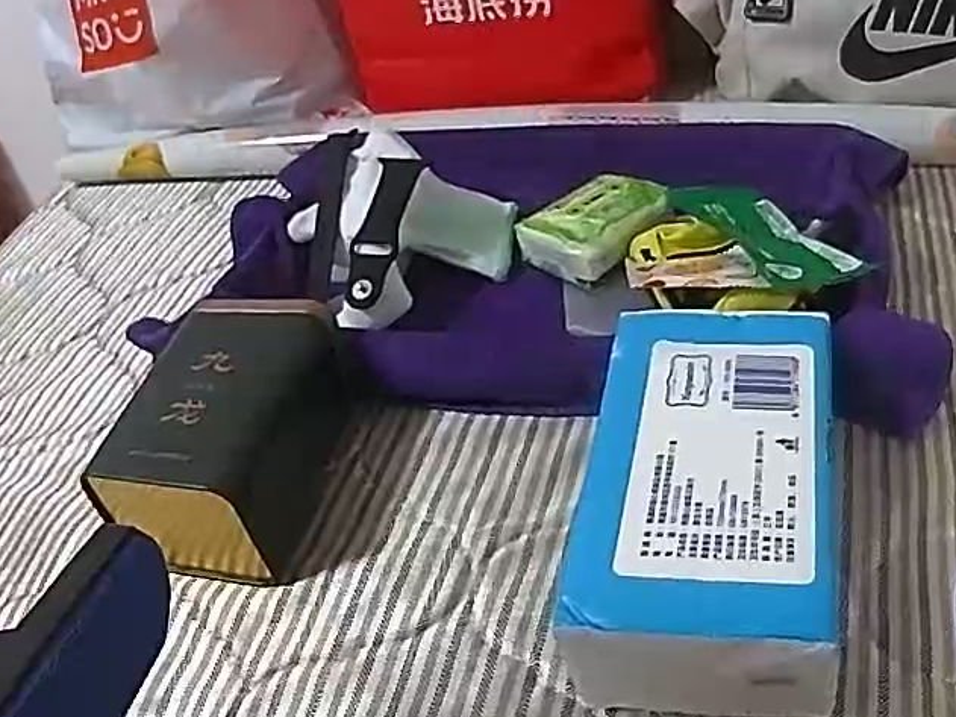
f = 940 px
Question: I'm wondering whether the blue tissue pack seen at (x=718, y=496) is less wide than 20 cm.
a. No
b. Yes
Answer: b

